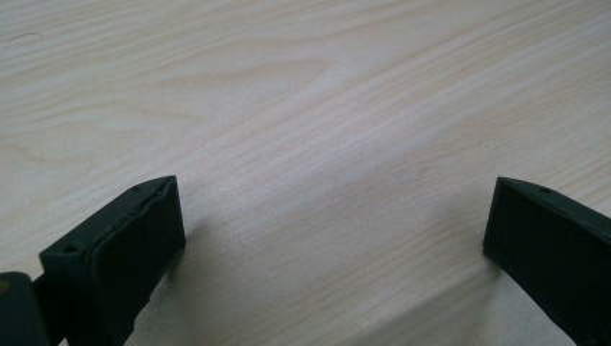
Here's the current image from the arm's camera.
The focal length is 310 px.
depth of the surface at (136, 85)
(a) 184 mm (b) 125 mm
b
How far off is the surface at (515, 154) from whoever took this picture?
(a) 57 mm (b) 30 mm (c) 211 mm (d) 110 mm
d
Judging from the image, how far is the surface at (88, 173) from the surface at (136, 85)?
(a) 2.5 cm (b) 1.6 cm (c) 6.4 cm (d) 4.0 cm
d
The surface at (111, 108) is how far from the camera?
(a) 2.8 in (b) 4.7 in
b
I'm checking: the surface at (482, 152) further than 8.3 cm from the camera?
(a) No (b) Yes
b
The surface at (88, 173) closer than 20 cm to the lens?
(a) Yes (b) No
a
